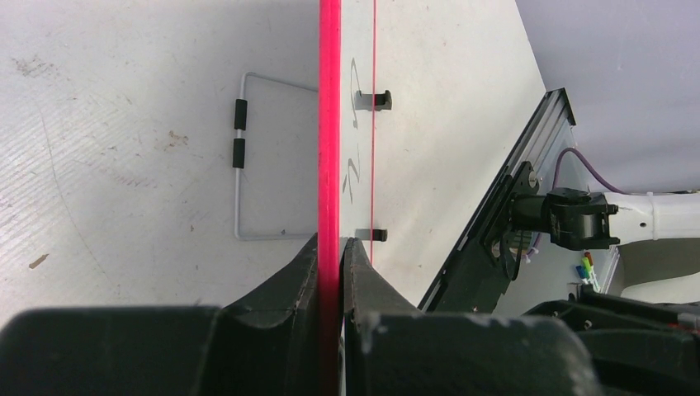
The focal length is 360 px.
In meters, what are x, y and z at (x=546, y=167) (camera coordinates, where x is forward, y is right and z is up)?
(0.697, 0.389, 0.070)

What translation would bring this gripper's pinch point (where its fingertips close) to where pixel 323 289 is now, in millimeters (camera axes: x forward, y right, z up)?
(-50, -2, -7)

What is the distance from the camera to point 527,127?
2.146 feet

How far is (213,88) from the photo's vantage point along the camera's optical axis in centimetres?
30.6

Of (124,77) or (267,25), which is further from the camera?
(267,25)

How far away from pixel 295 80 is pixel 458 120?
0.27m

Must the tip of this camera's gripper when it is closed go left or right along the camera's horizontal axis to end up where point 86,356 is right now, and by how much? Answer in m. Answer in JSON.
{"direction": "left", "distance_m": 0.018}

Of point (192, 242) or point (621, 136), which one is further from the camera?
point (621, 136)

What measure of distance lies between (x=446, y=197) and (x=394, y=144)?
12.6 cm

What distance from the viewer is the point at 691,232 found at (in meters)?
0.45

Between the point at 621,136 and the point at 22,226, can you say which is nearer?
the point at 22,226

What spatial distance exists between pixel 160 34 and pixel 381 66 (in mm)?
240

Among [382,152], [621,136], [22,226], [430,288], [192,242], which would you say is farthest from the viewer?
[621,136]

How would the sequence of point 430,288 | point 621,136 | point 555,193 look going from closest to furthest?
point 430,288 → point 555,193 → point 621,136

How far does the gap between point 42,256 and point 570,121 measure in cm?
88.3

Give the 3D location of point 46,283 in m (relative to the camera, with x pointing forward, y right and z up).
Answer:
(0.242, -0.207, -0.055)

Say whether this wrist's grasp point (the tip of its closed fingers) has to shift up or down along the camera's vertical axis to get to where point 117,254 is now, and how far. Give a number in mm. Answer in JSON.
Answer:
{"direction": "down", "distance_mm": 22}

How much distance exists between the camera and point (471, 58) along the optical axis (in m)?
0.54

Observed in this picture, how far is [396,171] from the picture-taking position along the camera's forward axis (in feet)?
1.46

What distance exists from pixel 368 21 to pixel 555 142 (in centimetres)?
51.9

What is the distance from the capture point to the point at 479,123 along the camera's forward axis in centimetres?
55.3

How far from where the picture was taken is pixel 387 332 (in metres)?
0.03

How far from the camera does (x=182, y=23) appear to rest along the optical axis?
0.29 m

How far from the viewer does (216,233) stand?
312 millimetres

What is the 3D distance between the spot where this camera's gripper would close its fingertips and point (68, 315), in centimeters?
11.8

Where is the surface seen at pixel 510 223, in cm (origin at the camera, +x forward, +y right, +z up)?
(60.5, 27.6, -3.5)

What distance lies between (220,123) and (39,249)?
0.16 metres
